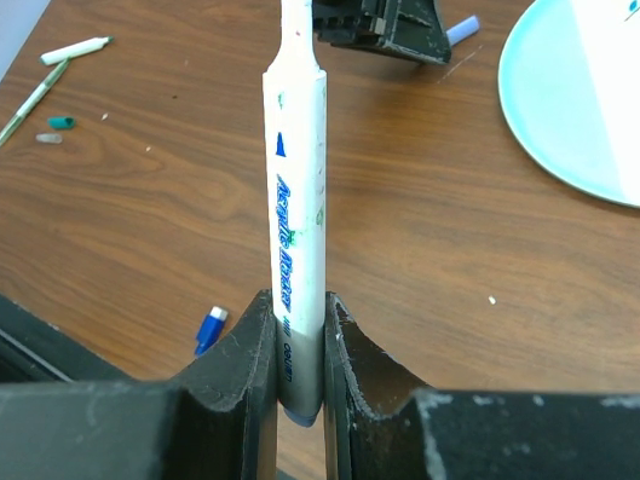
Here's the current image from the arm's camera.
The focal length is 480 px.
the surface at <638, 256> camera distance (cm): 29.5
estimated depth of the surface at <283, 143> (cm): 9.2
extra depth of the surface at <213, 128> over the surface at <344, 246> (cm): 8.8
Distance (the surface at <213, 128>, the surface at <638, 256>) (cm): 35.6
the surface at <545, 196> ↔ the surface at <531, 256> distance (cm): 4.4
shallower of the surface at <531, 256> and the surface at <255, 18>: surface at <531, 256>
